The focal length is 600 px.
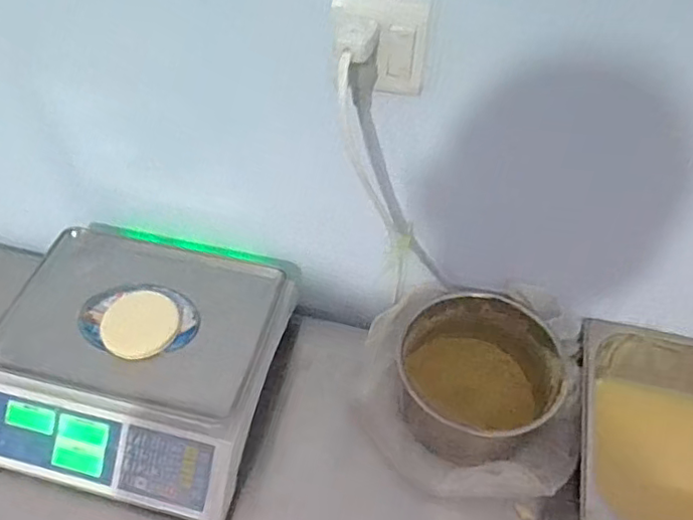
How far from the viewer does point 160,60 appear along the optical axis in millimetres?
1898

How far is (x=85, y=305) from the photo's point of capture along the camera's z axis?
757 mm

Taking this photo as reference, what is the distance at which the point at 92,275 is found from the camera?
780mm

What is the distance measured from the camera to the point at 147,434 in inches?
26.63

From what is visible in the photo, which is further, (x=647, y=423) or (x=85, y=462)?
(x=647, y=423)

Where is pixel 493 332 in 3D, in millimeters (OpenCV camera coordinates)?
(190, 95, 782)

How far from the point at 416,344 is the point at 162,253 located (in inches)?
14.63

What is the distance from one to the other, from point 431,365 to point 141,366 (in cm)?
38.9

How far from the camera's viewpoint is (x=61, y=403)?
699 millimetres

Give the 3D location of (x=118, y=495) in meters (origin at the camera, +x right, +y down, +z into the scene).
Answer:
(-0.269, 0.277, 0.683)

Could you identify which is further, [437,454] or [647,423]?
[647,423]

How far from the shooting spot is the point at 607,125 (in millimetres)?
658

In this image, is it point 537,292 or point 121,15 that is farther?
point 121,15

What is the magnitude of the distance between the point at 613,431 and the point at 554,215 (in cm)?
32.9

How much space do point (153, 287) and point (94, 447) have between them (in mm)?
210

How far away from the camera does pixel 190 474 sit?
0.667 metres

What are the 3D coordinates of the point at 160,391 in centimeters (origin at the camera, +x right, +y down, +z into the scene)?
(-21.9, 15.5, 68.7)

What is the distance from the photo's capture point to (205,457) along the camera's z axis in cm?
66.9

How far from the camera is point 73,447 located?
0.692 m

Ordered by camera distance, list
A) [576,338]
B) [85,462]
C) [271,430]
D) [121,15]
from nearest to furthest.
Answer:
[85,462]
[576,338]
[271,430]
[121,15]

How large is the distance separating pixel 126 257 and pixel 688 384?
0.763 metres

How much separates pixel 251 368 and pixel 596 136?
1.535 feet

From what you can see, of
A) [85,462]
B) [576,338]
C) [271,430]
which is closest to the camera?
[85,462]
